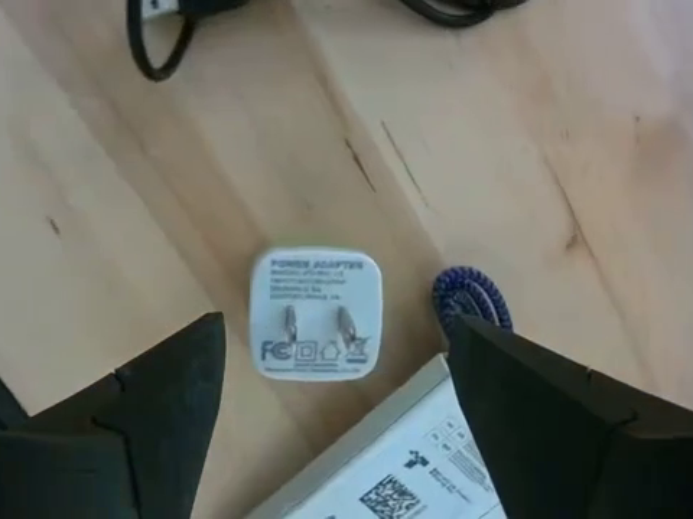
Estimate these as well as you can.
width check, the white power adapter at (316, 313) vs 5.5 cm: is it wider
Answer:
No
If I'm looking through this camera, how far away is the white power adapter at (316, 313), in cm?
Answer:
Roughly 13.9 cm from the viewpoint.
